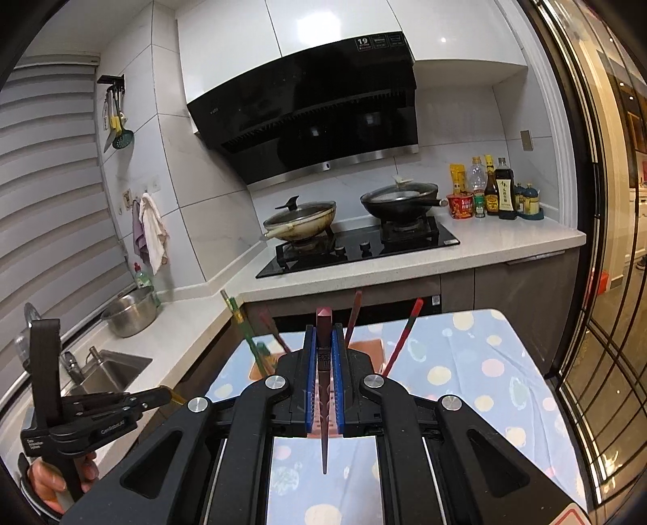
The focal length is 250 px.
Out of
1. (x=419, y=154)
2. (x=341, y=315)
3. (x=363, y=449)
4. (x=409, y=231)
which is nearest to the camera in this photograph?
(x=363, y=449)

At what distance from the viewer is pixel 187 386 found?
1.767 feet

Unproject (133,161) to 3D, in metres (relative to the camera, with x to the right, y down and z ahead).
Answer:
(-0.785, -0.450, 0.728)

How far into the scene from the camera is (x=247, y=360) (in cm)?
57.8

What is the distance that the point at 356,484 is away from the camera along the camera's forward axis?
0.822ft

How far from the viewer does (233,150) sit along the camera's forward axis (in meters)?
1.025

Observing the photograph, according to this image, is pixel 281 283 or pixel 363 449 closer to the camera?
pixel 363 449

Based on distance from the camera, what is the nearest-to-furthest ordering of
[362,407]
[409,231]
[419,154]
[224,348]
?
[362,407]
[224,348]
[409,231]
[419,154]

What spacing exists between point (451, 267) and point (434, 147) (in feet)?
2.389

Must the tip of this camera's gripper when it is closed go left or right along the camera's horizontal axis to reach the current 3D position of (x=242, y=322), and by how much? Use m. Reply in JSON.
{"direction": "left", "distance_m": 0.120}

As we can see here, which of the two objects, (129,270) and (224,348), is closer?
(224,348)

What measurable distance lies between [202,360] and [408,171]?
1.185 metres

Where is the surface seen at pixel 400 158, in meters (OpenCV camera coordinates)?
(0.373, -0.558, 1.114)

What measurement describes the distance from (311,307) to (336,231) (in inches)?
22.52

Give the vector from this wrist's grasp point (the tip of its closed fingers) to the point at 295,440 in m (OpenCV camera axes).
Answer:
(-0.050, 0.242, 0.215)

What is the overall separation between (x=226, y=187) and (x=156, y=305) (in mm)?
634

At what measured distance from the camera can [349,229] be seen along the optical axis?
129.4 centimetres

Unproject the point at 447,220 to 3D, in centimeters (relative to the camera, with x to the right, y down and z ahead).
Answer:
(56.3, -23.7, 104.6)

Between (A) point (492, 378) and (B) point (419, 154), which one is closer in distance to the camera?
(A) point (492, 378)

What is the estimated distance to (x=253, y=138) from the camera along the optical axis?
974 mm

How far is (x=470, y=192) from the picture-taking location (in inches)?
39.61

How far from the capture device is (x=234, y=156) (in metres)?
1.063

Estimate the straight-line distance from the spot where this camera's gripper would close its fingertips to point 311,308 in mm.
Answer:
719

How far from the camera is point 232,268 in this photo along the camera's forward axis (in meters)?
1.053

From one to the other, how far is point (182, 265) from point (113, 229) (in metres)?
0.473

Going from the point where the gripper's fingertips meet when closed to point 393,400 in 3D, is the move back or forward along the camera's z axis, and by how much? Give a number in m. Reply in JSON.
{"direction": "back", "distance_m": 0.063}

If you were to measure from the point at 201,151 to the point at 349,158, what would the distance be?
26.87 inches
